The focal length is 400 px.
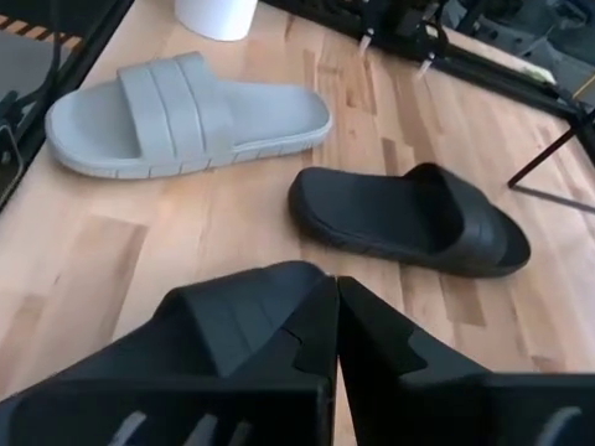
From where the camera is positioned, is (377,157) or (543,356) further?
(377,157)

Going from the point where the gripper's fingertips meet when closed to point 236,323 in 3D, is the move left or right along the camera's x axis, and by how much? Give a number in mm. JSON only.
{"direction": "left", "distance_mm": 45}

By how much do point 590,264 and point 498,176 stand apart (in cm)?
15.1

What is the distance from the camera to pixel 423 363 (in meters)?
0.06

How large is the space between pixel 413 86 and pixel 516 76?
253 millimetres

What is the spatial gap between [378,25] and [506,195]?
1.029 ft

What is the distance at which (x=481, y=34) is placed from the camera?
128.75 inches

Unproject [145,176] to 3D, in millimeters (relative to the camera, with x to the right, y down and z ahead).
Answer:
(-120, -37, 319)

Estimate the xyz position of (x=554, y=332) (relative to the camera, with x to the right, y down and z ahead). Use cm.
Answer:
(25.4, 10.8, 38.7)

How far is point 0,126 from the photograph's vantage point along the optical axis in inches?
9.71

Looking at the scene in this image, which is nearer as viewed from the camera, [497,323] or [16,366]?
[16,366]

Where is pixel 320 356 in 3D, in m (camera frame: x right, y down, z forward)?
(0.004, 0.021, 0.063)

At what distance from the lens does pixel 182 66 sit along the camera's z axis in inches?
13.03

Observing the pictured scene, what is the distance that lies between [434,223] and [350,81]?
0.26m

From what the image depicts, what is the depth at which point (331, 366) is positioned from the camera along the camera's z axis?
2.41 inches

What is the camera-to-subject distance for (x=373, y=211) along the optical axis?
1.174 ft

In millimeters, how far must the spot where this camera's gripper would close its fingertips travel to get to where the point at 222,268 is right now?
209

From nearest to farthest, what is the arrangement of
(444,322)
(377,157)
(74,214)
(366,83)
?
1. (74,214)
2. (444,322)
3. (377,157)
4. (366,83)

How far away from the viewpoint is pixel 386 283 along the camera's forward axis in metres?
0.35

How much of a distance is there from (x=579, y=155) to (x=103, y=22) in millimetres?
712

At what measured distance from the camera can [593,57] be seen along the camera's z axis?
3451 millimetres

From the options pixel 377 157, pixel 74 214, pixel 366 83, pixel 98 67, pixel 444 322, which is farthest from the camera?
pixel 366 83

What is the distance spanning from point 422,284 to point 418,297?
1.7 centimetres

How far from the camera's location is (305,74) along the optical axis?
19.92 inches

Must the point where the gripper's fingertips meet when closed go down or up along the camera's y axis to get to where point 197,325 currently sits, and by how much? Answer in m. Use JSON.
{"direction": "down", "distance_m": 0.034}

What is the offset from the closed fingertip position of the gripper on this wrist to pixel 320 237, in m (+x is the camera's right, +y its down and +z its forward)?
(0.007, -0.007, 0.221)

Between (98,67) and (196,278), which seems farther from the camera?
(98,67)
